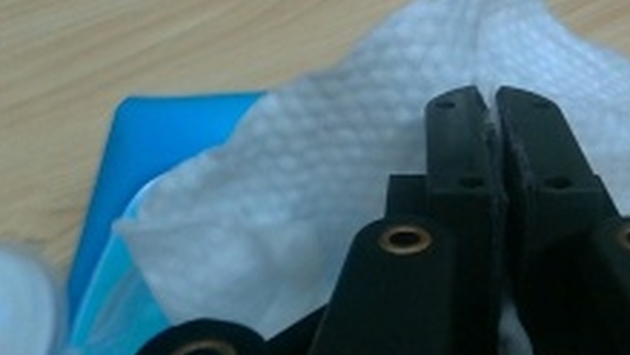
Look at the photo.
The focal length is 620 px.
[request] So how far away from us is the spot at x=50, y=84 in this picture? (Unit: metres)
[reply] The depth is 0.289 metres.
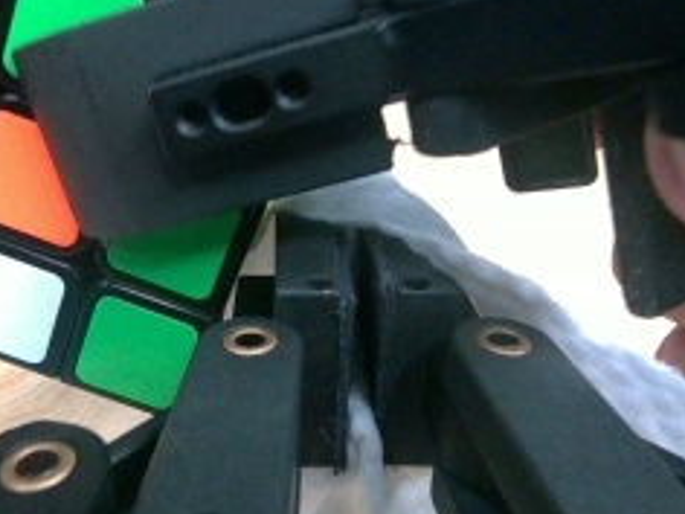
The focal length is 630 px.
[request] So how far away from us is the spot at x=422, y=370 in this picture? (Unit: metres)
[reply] The depth is 0.096 metres.
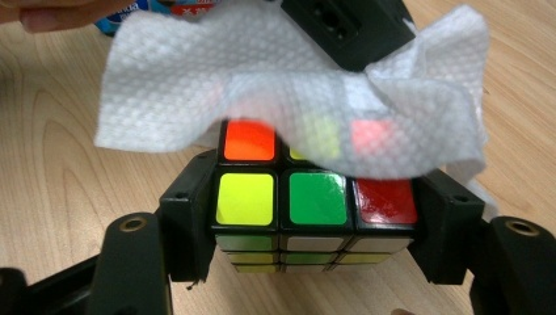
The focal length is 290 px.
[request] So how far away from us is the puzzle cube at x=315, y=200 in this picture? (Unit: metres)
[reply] The depth is 0.068 metres.
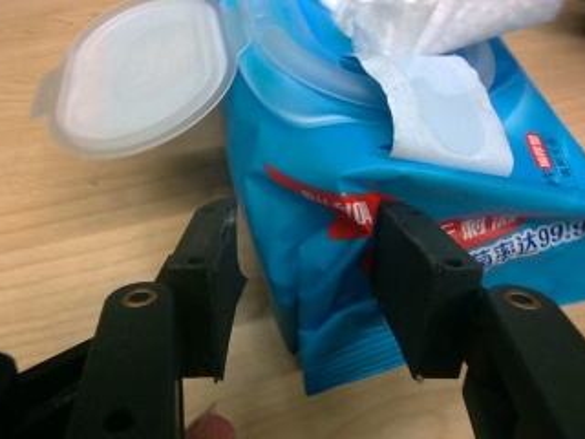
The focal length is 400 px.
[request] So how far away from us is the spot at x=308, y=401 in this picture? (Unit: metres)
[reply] The depth is 0.139 metres.
